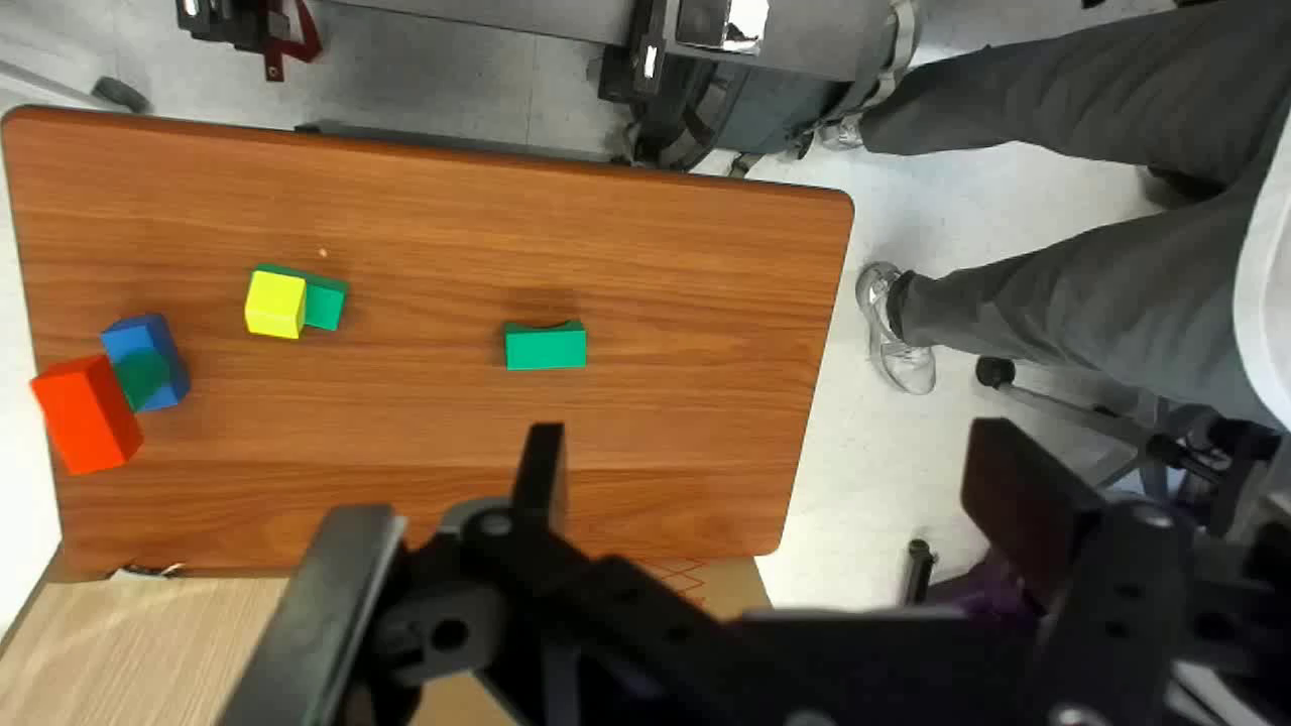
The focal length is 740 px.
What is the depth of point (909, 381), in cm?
141.6
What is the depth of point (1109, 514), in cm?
11.9
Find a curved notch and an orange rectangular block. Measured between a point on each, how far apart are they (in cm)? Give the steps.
Curved notch: pixel (546, 349), depth ≈ 53.9 cm
Orange rectangular block: pixel (87, 414), depth ≈ 40.5 cm
Offset across the image ≈ 23.6 cm
Depth offset = 53.9 - 40.5 = 13.4 cm
Total distance = sqrt(offset across the image^2 + depth offset^2) = sqrt(23.6^2 + 13.4^2) = 27.1 cm
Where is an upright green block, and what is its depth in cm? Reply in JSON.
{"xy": [143, 379], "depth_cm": 47.6}
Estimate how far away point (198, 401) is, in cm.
53.6
